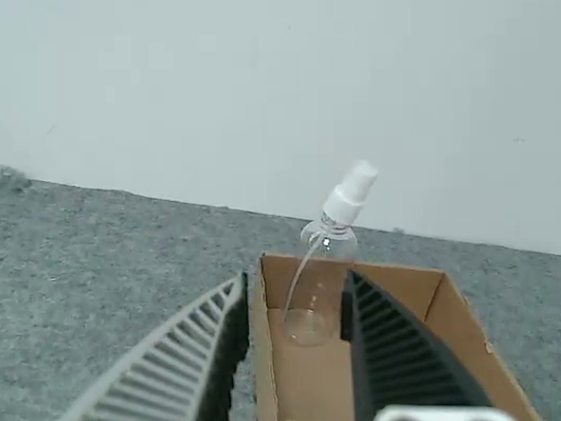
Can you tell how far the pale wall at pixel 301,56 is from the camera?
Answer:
467 millimetres
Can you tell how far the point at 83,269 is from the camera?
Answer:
395 millimetres
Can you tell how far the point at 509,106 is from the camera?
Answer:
504 millimetres
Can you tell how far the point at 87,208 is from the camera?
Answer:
465 millimetres
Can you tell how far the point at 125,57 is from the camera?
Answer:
464 millimetres
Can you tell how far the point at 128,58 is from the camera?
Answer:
465 millimetres
